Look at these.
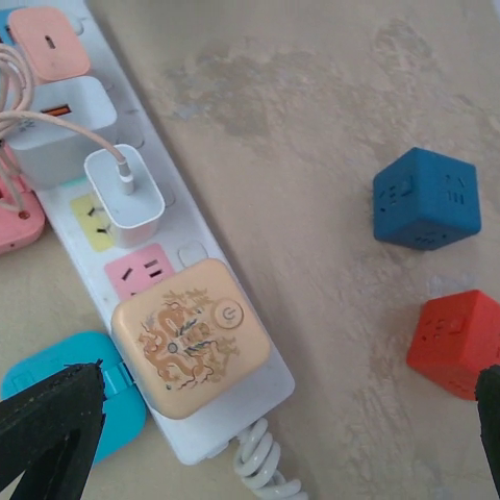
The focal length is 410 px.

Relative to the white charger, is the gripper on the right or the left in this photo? right
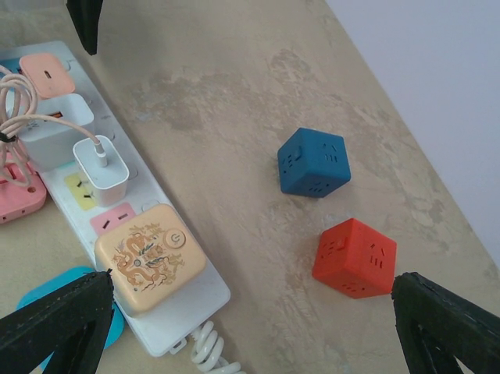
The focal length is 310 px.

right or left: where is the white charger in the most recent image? left
